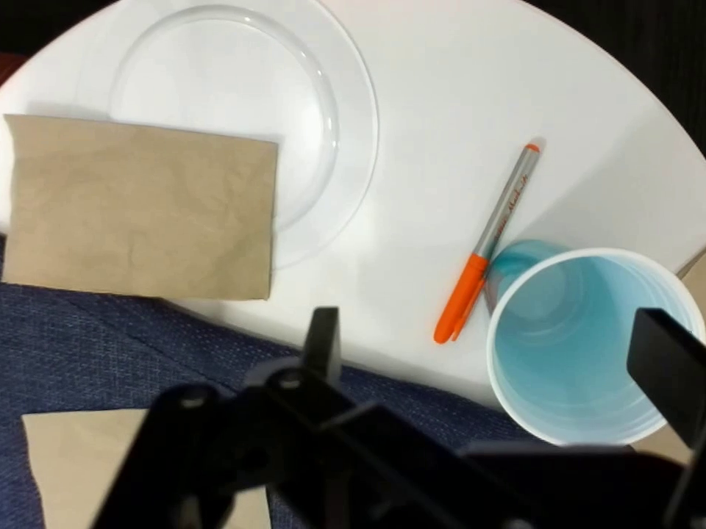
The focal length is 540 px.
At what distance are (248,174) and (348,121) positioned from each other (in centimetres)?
7.0

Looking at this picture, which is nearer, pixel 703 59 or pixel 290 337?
pixel 290 337

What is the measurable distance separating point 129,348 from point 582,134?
1.088 feet

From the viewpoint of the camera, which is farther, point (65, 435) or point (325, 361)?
point (65, 435)

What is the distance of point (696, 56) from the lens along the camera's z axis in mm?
1050

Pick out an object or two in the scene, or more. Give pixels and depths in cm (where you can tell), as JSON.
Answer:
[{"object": "orange-capped marker", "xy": [487, 244], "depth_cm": 34.4}, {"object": "clear plate", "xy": [230, 80]}]

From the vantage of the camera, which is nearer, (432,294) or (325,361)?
(325,361)

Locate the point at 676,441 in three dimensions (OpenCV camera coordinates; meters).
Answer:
(0.231, 0.127, 0.374)

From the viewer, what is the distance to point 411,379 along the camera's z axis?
1.220ft

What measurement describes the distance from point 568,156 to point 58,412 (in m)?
0.386

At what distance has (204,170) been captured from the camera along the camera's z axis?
1.121 ft

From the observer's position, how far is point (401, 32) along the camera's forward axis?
12.69 inches

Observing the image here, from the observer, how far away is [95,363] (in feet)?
1.252

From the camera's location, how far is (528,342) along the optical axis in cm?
35.8

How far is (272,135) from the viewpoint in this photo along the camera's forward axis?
339 millimetres

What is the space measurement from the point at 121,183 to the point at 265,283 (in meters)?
0.108

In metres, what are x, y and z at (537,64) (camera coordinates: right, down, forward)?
(0.112, -0.122, 0.323)

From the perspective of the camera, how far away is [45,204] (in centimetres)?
35.3
